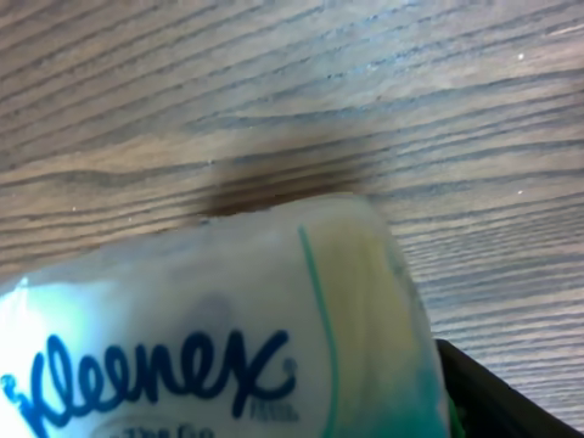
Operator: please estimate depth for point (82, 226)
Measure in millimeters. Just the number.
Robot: 151
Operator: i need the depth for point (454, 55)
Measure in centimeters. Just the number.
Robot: 13.0
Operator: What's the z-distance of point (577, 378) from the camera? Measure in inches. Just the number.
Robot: 5.8
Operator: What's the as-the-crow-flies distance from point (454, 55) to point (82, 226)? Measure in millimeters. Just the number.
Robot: 148
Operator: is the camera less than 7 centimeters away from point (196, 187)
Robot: no
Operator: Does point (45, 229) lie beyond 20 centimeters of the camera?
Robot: no
